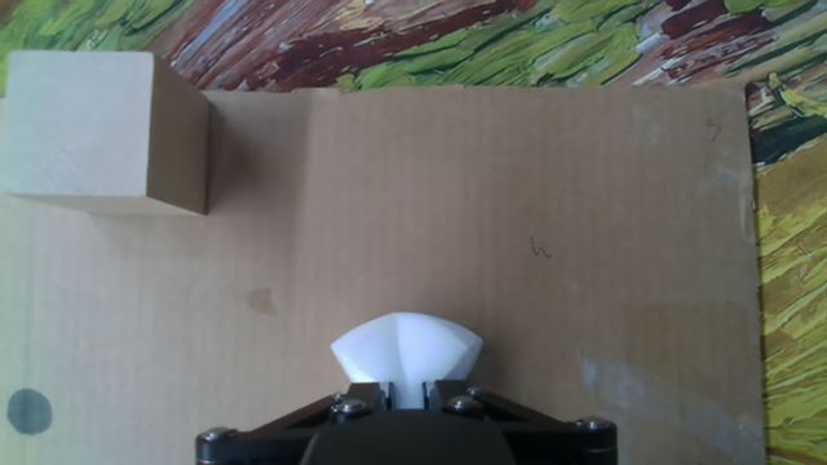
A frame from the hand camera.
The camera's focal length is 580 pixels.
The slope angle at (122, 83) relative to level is 2°.
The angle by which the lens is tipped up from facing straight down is 5°.
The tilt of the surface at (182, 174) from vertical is 0°.
